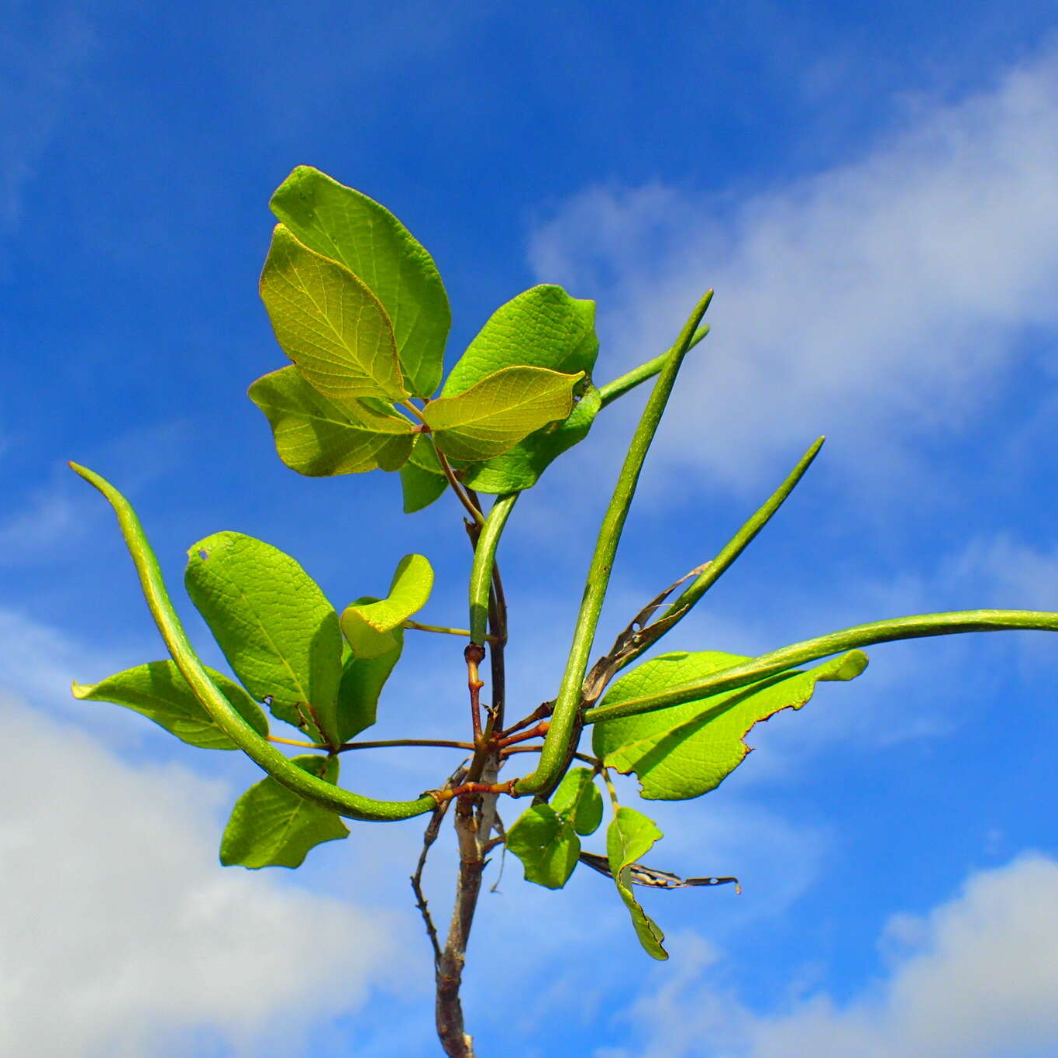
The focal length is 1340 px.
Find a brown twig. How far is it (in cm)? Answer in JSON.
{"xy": [423, 863], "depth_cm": 31.6}
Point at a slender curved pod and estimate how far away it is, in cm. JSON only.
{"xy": [217, 698], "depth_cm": 27.2}
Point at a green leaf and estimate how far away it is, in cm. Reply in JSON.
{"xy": [701, 724], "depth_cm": 28.7}
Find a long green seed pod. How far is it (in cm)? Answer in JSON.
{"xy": [903, 633], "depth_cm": 27.5}
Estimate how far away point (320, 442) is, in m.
0.318
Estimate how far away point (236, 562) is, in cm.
29.4
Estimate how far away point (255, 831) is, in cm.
30.9
